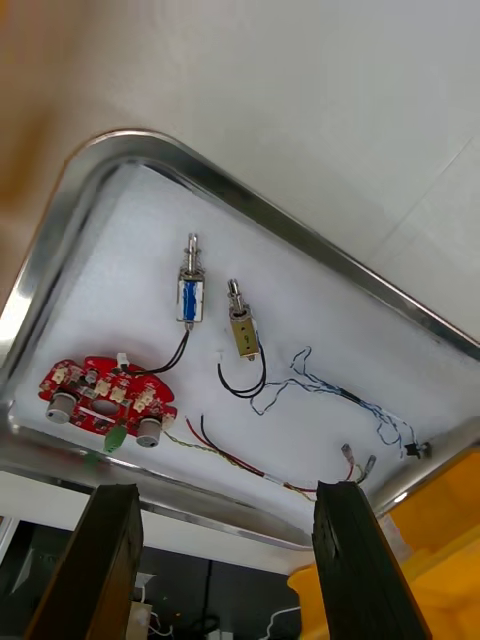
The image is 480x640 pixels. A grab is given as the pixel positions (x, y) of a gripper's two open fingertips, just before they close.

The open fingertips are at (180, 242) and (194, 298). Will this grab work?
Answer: No

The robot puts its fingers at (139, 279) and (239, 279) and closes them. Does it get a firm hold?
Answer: Yes

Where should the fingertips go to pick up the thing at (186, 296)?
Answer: [[159, 274], [222, 281]]

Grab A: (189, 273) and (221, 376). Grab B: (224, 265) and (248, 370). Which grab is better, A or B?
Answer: B

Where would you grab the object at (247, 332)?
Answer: [[212, 321], [268, 309]]

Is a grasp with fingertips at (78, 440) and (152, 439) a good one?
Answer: No

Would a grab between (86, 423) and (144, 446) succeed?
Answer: Yes

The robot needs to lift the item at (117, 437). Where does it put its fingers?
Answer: [[98, 426], [132, 445]]

